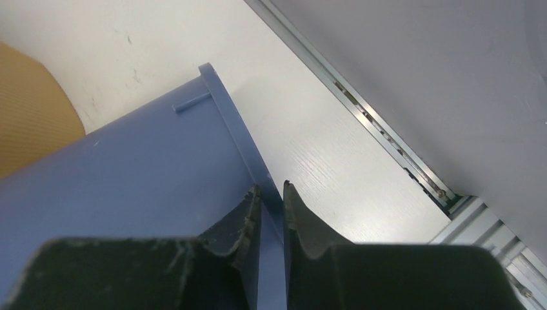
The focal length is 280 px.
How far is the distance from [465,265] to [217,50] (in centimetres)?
42.5

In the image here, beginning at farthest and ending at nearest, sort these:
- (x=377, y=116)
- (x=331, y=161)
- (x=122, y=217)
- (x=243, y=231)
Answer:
(x=377, y=116), (x=331, y=161), (x=122, y=217), (x=243, y=231)

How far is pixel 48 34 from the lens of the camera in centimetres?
41.5

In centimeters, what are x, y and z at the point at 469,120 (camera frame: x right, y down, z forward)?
(19.7, -3.8, 28.7)

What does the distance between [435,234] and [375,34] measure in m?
0.270

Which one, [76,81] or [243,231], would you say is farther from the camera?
[76,81]

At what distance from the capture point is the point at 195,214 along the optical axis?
13.4 centimetres

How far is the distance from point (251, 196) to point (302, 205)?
23mm

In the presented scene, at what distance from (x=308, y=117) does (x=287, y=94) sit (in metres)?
0.045

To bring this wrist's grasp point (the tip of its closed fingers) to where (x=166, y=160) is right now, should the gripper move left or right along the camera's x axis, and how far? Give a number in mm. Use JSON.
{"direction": "left", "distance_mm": 53}

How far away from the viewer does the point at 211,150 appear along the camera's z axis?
0.136 metres

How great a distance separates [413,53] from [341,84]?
0.562ft

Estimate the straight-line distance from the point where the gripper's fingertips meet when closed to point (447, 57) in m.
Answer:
0.212

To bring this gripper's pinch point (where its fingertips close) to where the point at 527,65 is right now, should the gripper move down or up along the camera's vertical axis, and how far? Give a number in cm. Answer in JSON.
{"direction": "up", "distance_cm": 8.3}

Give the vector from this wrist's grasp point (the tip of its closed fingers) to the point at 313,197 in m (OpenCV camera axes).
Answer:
(0.050, 0.039, 0.233)

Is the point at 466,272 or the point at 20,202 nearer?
the point at 466,272

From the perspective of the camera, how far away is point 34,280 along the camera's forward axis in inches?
1.20

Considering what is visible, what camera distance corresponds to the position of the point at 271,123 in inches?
15.52

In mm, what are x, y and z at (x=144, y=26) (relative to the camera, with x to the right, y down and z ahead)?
(-201, -195, 412)

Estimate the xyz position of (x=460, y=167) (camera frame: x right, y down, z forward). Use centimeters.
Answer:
(23.9, 1.4, 36.5)

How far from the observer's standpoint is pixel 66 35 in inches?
16.31

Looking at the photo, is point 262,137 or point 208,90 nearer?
point 208,90

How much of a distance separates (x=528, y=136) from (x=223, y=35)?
1.240ft

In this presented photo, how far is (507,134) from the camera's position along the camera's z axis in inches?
10.22

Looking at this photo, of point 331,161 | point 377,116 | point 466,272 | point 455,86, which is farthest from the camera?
point 377,116

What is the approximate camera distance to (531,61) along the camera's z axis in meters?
0.194

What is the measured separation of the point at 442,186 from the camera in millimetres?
432
